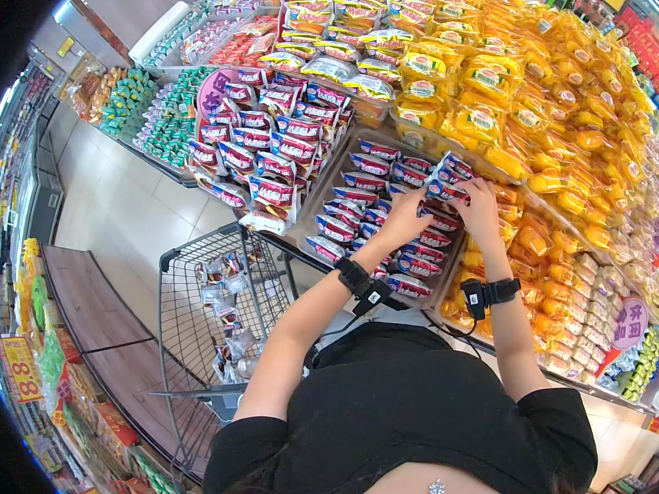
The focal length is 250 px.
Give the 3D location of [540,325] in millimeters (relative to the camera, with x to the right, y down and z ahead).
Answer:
(418, 160, 357)

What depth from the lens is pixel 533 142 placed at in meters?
0.350

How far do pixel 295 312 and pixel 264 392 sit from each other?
120 mm

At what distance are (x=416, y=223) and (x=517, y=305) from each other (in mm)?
220

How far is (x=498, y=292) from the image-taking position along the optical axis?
331 millimetres

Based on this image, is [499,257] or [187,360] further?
[187,360]

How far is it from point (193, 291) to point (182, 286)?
0.195ft

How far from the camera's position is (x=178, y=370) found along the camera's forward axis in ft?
2.167

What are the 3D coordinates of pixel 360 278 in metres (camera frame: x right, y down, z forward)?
(0.046, 0.048, 0.378)

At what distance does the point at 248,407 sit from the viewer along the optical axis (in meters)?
0.234

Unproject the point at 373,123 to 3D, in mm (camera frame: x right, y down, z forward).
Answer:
(95, -285, 529)

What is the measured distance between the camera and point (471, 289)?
357 millimetres

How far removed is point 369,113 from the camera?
49.2cm

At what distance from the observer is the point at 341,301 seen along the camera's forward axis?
0.378 meters

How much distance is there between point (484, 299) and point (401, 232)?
17.8cm

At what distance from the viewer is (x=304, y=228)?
0.521m

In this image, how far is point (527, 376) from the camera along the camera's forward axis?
24.4cm

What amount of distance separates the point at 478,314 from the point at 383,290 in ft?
0.550

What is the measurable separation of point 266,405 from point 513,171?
0.517 meters
